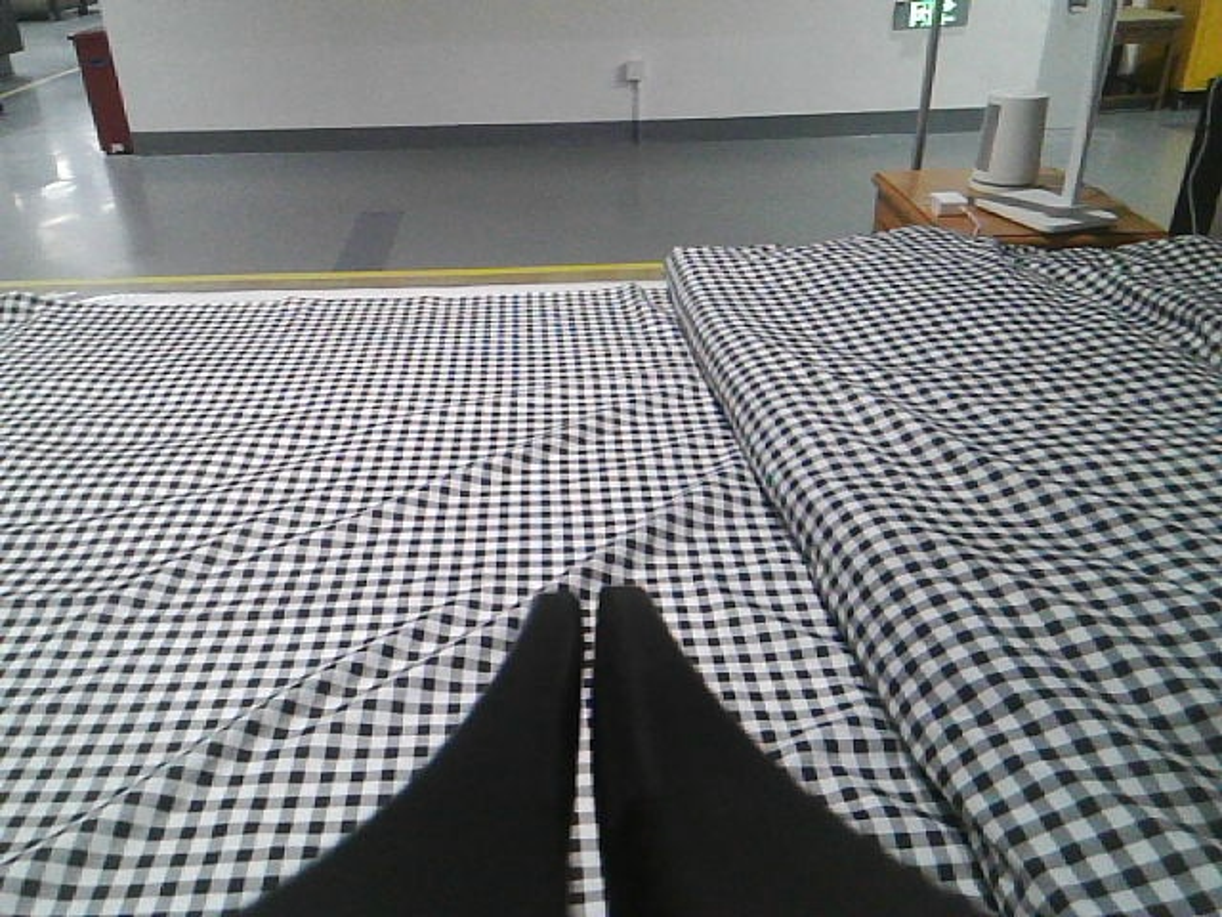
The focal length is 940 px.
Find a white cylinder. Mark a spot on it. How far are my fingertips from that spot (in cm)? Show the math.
Where the fingertips would meet: pixel (591, 652), depth ≈ 12.0 cm
White cylinder: pixel (1016, 115), depth ≈ 187.7 cm
Ahead = object depth - fingertip depth = 187.7 - 12.0 = 175.7 cm
Right of the fingertips ≈ 84.1 cm
Down from the fingertips ≈ -62.3 cm
Straight-line distance = √(ahead² + right² + down²) = √(175.7² + 84.1² + (-62.3)²) = 204.5 cm
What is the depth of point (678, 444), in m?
1.054
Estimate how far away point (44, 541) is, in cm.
92.0
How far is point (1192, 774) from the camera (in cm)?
53.6
